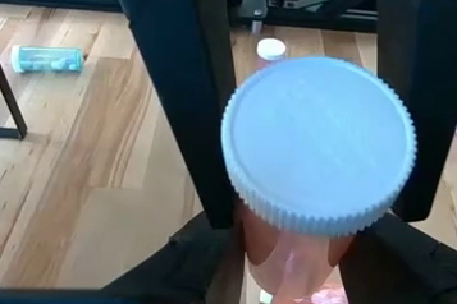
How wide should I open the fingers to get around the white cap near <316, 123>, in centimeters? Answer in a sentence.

From the image, the width of the white cap near <316, 123> is estimated at 2.8 centimeters.

